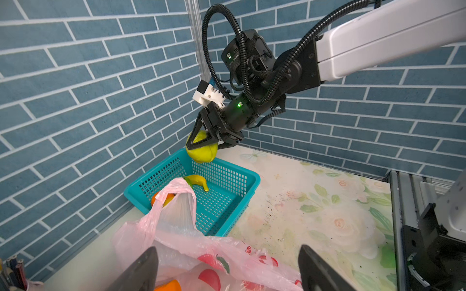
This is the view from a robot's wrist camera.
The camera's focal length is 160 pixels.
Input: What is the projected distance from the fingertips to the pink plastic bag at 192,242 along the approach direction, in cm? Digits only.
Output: 13.4
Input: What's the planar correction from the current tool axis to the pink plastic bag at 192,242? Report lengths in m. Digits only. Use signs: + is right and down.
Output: (-0.058, 0.161)
